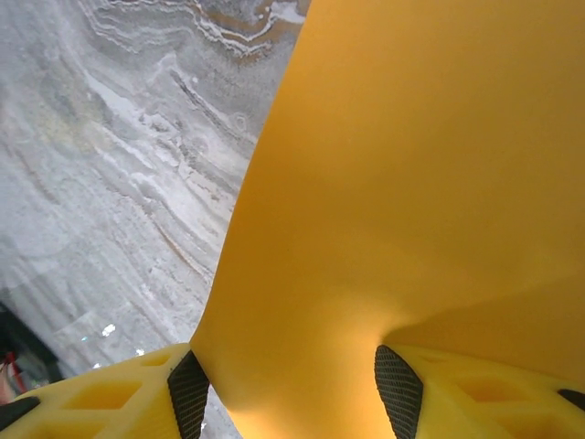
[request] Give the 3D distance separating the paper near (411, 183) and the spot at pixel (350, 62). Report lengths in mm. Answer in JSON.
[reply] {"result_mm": 25}
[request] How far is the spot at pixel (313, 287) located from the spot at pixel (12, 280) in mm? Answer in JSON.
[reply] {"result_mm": 297}
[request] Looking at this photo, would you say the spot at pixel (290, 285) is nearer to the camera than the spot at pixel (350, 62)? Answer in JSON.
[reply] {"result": false}
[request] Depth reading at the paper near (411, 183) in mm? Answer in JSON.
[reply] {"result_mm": 68}
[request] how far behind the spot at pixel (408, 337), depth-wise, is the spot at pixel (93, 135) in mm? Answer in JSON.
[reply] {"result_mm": 48}
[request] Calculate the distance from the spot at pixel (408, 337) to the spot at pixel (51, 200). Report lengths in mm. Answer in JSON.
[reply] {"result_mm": 174}
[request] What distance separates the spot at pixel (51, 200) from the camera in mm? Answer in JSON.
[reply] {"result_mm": 172}
